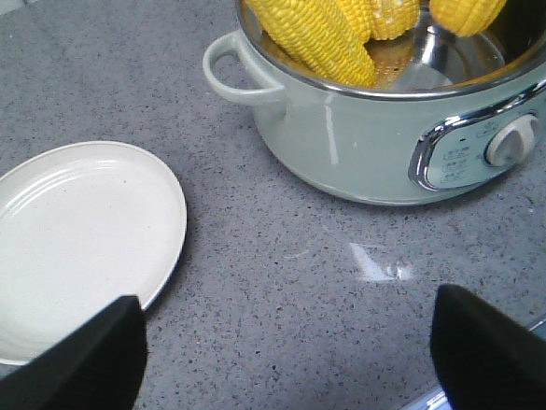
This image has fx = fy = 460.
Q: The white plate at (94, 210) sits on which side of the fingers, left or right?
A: left
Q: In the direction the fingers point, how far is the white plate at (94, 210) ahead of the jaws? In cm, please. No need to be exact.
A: approximately 28cm
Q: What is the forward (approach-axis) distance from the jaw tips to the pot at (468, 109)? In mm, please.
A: approximately 173mm
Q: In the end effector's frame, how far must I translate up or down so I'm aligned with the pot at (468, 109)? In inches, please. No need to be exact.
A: up: 1in
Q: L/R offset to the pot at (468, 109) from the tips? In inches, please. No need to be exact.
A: right: 4in
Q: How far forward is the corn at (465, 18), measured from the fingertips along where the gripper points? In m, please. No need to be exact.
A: approximately 0.26m
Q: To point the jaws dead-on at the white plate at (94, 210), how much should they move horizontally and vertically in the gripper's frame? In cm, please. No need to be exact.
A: left: 16cm, down: 8cm
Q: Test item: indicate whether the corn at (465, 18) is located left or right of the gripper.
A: right
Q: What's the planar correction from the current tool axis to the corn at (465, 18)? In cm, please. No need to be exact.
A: right: 13cm, up: 7cm
